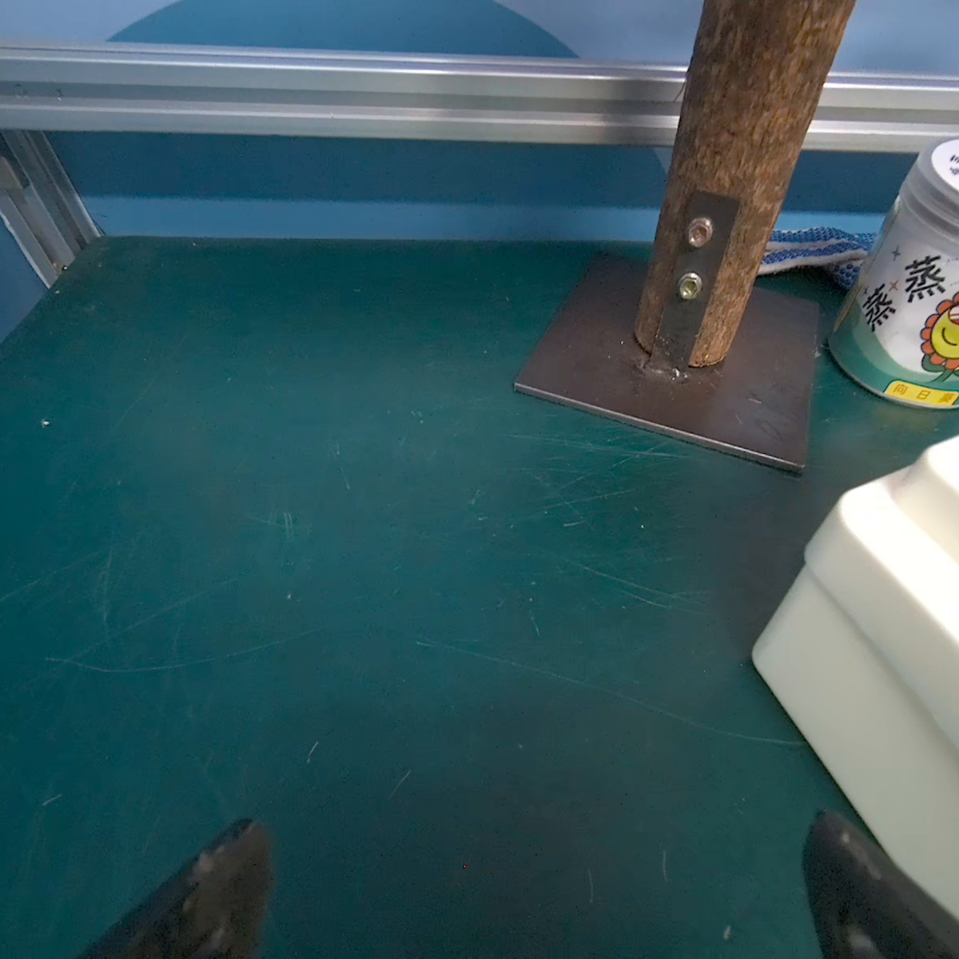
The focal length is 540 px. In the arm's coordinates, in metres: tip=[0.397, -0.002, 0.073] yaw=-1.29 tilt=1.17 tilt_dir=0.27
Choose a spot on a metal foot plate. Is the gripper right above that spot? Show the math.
Metal foot plate: pixel (668, 390)
Where the gripper would land: (527, 884)
Error right in the picture ≈ 0.066 m
Error up in the picture ≈ 0.188 m
Picture right, in the arm's axes = (cos(yaw), sin(yaw)) = (cos(-1.29), sin(-1.29)) = (0.277, -0.961)
Picture up, in the arm's axes = (-sin(yaw), cos(yaw)) = (0.961, 0.277)
Move = error right × picture right + error up × picture up = 0.066 × (0.277, -0.961) + 0.188 × (0.961, 0.277) = (0.199, -0.011) m
New position = tip + move = (0.397, -0.002) + (0.199, -0.011) = (0.596, -0.013) m
Distance to move = √(0.199² + (-0.011)²) = 0.199 m
Lined up (within 0.02 m)? 0.199 ≥ 0.02, so no
